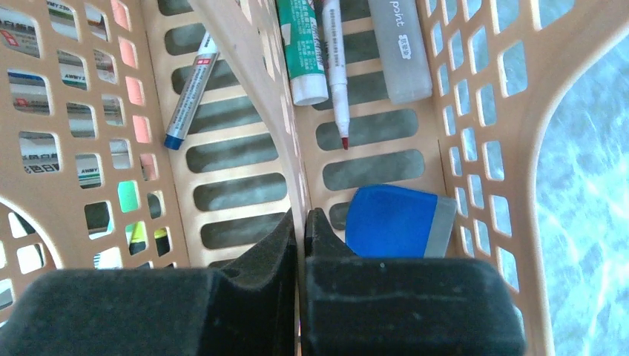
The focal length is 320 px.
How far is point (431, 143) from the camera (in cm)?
20.6
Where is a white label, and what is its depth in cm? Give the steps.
Position in the image: (403, 40)
Edge pixels: (401, 34), (407, 59)
Span in pixels = √((407 - 401)² + (59 - 34)²) = 26 px
Real span ≈ 1.5 cm
Depth = focal length × real span / span in pixels = 320 × 1.5 / 26 = 18.5 cm
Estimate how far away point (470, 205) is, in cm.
17.9
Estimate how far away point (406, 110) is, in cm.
20.6
